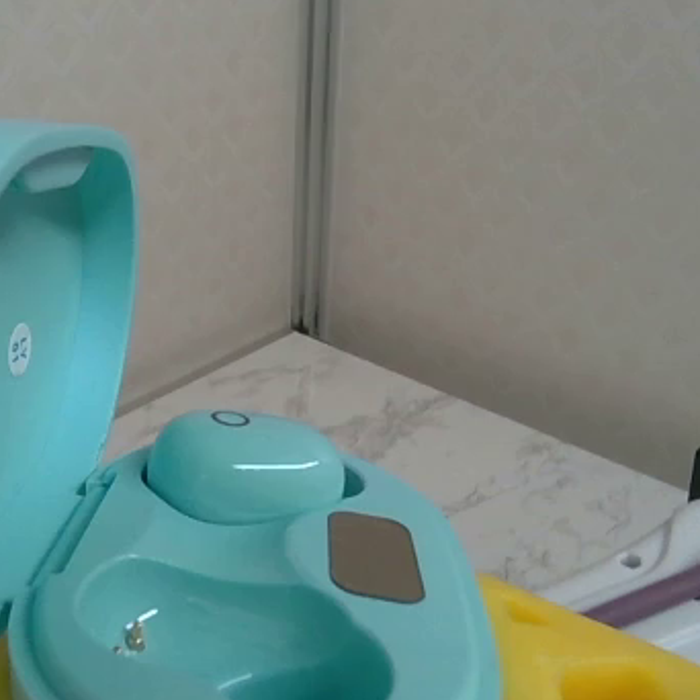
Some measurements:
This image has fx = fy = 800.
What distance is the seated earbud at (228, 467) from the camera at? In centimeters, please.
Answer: 7.9 cm
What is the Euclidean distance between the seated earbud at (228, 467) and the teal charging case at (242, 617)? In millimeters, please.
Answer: 16 mm
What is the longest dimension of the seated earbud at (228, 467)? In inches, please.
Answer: 0.8 in
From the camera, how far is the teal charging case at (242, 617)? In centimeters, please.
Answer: 6.8 cm
